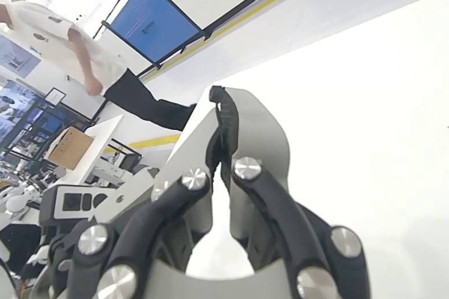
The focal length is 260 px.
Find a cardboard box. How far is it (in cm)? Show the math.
Position in the image: (70, 144)
Endpoints: (57, 164), (80, 130)
Span in the image = sqrt((80 - 57)**2 + (164 - 130)**2) = 41 px
True span ~ 24.2 cm
Distance = focal length * true span / span in the image = 260 * 24.2 / 41 = 153.5 cm
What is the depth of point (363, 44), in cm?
40.5
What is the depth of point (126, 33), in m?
3.774
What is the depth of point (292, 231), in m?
0.072
